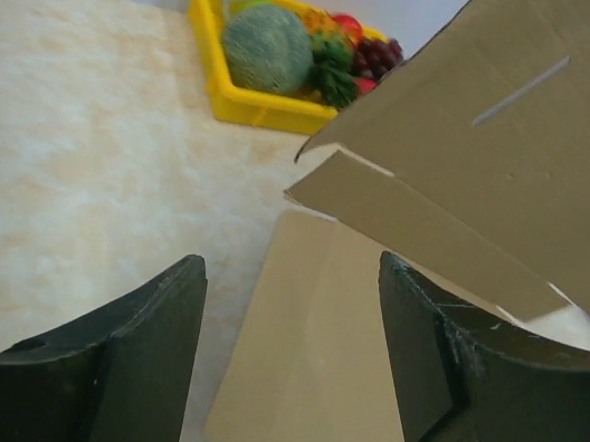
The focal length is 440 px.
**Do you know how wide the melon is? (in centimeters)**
The melon: about 10.6 cm.

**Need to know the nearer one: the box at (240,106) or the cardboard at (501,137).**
That would be the cardboard.

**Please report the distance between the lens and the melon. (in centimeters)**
Its depth is about 50.2 cm.

